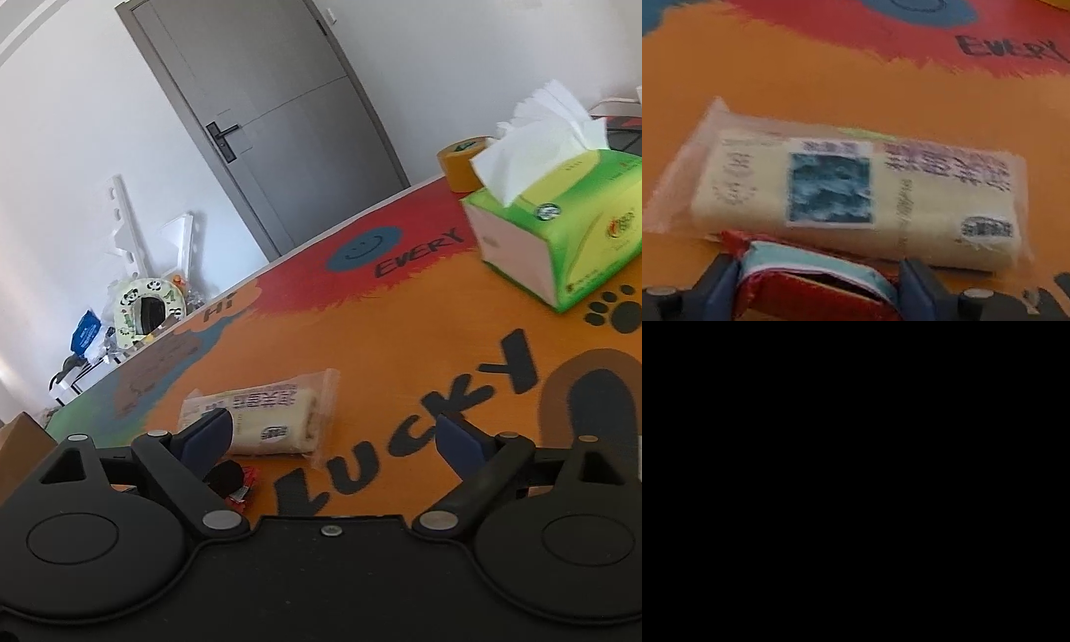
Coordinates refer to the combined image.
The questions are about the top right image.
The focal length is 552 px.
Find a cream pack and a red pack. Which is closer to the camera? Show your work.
Cream pack: at (856, 202), depth ≈ 17.8 cm
Red pack: at (818, 296), depth ≈ 13.3 cm
Comparison: 13.3 < 17.8
Closer to the camera: red pack
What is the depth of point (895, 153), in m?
0.189
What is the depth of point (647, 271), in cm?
17.4
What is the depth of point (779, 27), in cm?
33.4
